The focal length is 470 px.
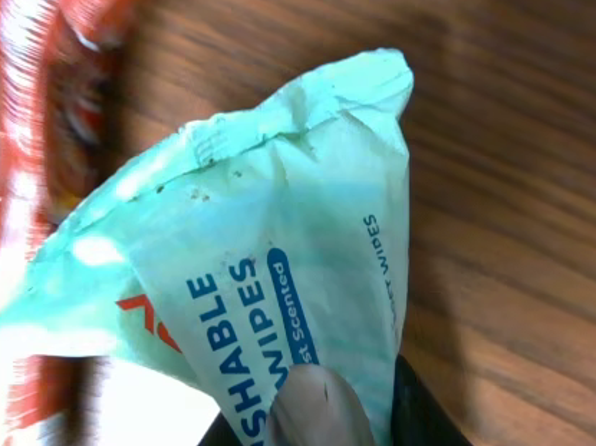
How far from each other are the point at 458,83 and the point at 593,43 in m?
0.037

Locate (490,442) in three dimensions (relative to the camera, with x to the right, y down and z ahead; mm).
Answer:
(58, 66, 136)

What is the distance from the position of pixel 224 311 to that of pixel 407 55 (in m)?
0.087

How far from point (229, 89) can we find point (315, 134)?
0.148 ft

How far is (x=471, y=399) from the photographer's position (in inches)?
5.31

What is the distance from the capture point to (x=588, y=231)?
12.7cm

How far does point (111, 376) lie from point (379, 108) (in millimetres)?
110

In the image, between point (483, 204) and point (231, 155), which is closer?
point (231, 155)

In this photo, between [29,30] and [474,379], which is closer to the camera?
[29,30]

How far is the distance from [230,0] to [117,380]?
114mm

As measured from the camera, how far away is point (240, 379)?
74 mm

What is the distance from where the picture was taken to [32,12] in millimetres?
93

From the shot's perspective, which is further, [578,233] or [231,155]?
[578,233]

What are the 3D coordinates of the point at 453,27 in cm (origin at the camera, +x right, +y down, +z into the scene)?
(4.1, -5.2, 12.3)

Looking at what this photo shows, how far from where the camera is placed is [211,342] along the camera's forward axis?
0.249 ft

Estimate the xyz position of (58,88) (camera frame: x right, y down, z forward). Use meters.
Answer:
(-0.051, -0.029, 0.102)

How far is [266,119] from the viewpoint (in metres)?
0.093

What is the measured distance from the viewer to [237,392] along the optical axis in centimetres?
7.3

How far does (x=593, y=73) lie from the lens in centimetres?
12.2

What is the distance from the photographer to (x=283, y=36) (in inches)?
4.95

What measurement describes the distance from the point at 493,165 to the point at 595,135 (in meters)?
0.029
